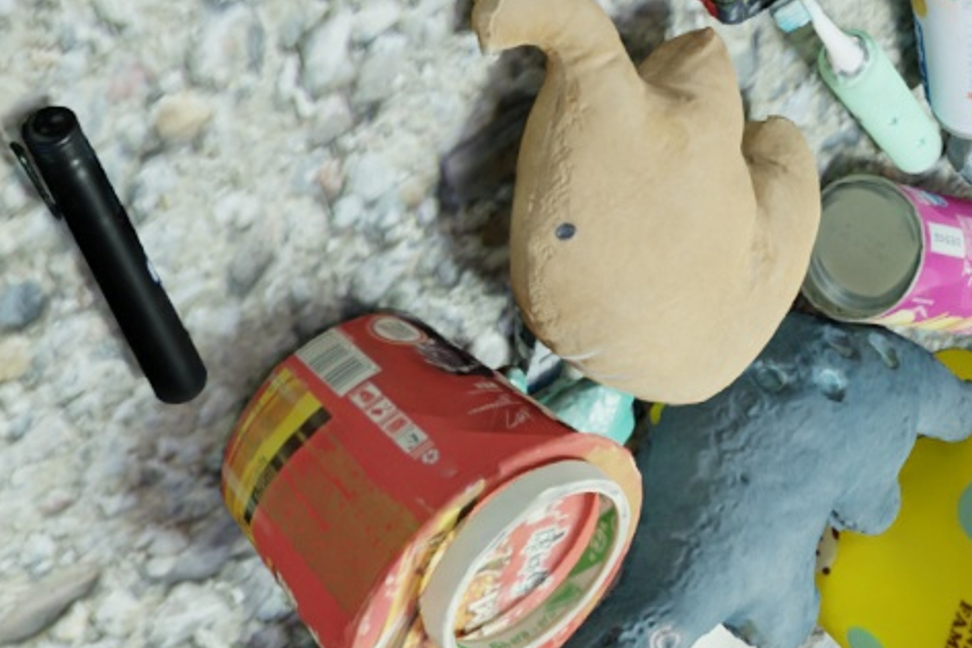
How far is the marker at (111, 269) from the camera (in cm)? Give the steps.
Edges: (30, 111), (198, 395)
Actual size across the line of sight ≈ 10.6 cm
Apparent size = √((198 - 30)² + (395 - 111)²) = 330 px
Focal length ≈ 1880 px
Depth = focal length × actual size / apparent size = 1880 × 10.6 / 330 = 60.4 cm
